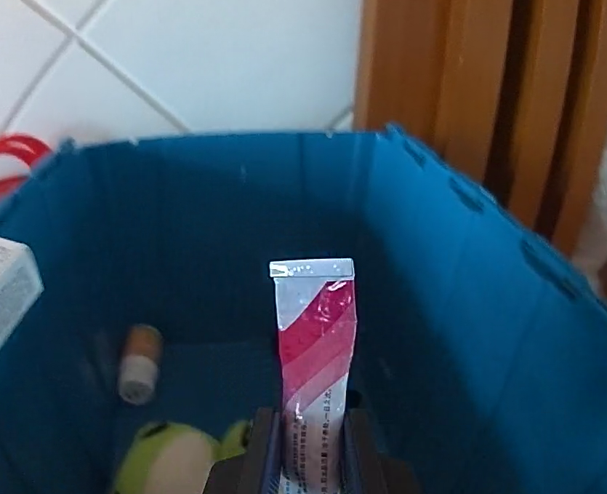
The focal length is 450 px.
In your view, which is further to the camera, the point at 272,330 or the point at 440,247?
the point at 272,330

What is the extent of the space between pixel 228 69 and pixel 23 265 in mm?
603

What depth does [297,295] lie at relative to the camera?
11.7 cm

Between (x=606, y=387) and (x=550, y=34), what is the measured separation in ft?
2.036

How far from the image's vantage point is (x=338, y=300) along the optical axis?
0.117m

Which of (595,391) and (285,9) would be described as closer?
(595,391)

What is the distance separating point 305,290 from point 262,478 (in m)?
0.050

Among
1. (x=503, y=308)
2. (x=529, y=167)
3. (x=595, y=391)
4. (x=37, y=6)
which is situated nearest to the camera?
(x=595, y=391)

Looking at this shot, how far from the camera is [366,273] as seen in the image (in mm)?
568

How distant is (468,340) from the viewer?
1.079ft

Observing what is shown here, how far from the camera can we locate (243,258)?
0.573 m

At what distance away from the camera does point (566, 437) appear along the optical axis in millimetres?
210

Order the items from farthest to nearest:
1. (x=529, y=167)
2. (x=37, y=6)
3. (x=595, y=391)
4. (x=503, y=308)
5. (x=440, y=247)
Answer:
(x=529, y=167), (x=37, y=6), (x=440, y=247), (x=503, y=308), (x=595, y=391)

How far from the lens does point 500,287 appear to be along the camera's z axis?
0.295 meters

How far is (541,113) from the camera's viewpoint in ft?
2.123

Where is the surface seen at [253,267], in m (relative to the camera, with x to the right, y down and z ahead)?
(-0.065, 0.026, 0.580)

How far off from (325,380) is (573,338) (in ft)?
0.601

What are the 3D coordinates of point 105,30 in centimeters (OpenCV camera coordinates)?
(-29.9, -33.8, 58.1)

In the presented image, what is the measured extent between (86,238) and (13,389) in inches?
9.41

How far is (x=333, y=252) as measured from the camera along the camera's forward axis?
58.9 centimetres

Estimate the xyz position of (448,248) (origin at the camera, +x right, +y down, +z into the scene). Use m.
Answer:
(0.124, -0.001, 0.372)

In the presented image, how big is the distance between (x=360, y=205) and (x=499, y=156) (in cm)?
30.8

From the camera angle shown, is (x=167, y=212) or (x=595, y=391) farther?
(x=167, y=212)
